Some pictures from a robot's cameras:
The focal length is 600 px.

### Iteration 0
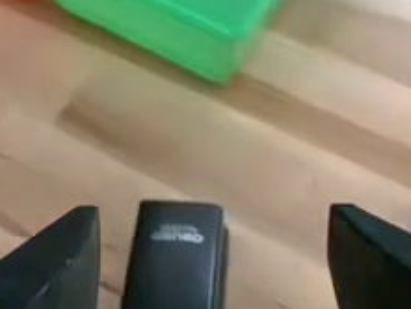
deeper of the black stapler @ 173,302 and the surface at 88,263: the black stapler @ 173,302
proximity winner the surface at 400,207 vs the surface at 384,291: the surface at 384,291

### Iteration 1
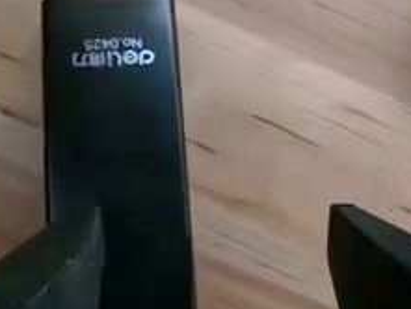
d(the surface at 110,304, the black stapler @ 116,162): 3 cm
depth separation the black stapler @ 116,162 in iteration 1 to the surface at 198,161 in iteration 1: 4 cm

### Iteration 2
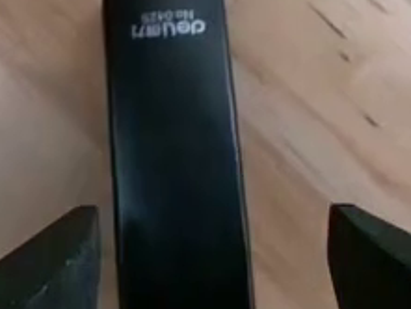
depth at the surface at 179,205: 13 cm

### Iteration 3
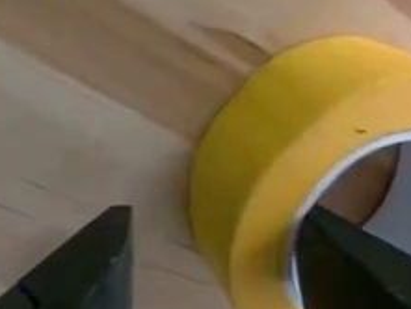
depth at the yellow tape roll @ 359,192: 14 cm
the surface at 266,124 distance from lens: 11 cm
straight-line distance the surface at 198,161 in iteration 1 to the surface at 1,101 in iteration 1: 5 cm

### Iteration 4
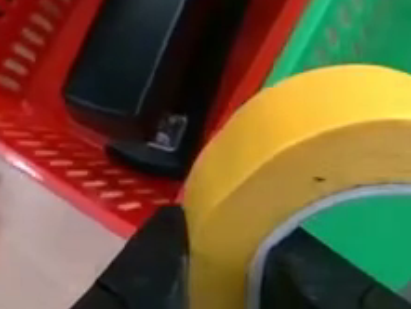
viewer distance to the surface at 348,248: 21 cm
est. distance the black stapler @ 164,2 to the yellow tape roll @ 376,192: 11 cm
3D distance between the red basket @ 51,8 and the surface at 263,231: 18 cm
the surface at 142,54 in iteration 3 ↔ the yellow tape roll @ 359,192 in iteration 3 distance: 6 cm
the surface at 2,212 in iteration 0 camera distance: 24 cm
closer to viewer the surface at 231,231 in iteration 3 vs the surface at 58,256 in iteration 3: the surface at 58,256 in iteration 3
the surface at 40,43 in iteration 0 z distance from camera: 27 cm
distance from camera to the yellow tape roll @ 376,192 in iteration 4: 9 cm
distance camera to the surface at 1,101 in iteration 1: 15 cm
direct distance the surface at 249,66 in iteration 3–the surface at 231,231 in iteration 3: 3 cm
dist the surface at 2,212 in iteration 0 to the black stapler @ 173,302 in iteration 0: 9 cm
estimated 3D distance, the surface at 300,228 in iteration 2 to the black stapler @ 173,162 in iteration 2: 6 cm
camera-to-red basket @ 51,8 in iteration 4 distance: 24 cm
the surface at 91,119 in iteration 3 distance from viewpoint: 11 cm
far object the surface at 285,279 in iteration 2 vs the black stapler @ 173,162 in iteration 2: the surface at 285,279 in iteration 2
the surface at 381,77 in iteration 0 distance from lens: 26 cm
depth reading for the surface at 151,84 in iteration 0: 26 cm
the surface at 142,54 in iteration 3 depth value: 11 cm
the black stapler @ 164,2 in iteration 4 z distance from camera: 18 cm
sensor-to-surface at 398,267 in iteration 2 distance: 8 cm
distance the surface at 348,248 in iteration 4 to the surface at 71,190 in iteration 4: 9 cm
